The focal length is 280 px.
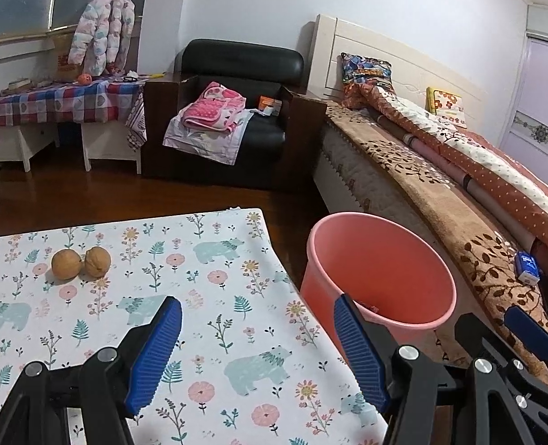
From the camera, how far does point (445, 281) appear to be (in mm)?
337

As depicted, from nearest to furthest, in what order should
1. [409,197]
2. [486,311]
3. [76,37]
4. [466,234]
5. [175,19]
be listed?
1. [486,311]
2. [466,234]
3. [409,197]
4. [76,37]
5. [175,19]

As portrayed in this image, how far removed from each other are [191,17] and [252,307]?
6.578 ft

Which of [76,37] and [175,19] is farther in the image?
[175,19]

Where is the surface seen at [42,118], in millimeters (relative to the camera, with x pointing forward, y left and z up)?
(1076, 1307, 614)

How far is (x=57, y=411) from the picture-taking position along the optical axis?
0.158 ft

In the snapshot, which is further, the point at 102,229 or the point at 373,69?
the point at 373,69

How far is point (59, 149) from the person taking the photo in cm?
155.8

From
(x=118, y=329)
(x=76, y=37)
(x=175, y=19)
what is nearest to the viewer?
(x=118, y=329)

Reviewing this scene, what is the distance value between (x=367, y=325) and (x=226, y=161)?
129.1 cm

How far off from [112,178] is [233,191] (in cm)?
70.6

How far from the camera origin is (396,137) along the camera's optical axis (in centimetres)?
114.1

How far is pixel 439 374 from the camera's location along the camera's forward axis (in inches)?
2.53

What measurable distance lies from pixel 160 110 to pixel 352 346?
137.6 cm

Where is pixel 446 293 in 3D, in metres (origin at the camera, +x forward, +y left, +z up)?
(0.321, -0.241, -0.097)

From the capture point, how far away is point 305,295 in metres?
0.33

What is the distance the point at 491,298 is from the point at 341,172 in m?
0.84

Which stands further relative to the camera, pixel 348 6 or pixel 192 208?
pixel 348 6

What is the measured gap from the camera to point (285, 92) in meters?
1.46

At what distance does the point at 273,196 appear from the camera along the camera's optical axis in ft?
4.82

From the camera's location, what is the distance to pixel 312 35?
163.6 centimetres

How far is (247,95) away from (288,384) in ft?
5.32

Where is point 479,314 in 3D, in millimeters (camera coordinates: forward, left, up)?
(404, -402, -173)
